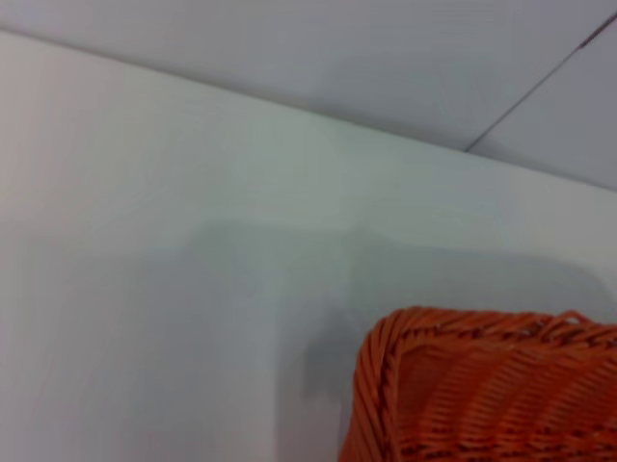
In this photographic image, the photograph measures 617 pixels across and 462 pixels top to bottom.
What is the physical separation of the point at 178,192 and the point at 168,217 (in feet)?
0.06

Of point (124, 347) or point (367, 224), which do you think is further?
point (367, 224)

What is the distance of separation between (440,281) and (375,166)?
82 mm

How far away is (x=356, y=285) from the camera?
0.32 m

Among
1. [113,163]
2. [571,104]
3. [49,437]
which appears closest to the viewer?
[49,437]

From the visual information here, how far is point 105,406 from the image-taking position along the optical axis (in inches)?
9.28

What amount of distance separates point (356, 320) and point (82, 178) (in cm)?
15.4

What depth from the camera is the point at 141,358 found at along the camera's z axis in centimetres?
25.0

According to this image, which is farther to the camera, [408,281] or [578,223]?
[578,223]

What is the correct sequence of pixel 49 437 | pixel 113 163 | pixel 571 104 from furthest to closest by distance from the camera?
pixel 571 104, pixel 113 163, pixel 49 437

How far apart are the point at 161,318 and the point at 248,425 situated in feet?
0.20

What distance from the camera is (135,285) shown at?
0.27 m

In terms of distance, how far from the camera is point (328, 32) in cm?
33.1

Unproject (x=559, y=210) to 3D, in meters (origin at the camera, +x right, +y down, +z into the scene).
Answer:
(0.191, -0.017, 0.439)

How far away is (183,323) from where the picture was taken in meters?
0.27

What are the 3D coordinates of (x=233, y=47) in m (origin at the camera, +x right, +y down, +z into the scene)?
(-0.039, -0.107, 0.339)

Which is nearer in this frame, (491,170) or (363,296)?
(363,296)

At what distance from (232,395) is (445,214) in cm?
19.1

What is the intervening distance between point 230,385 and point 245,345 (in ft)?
0.07

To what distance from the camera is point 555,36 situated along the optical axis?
0.34m

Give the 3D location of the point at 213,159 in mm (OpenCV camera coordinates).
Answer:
(-48, -41, 319)

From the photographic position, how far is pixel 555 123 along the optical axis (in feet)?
1.37

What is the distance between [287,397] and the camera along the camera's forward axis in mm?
272
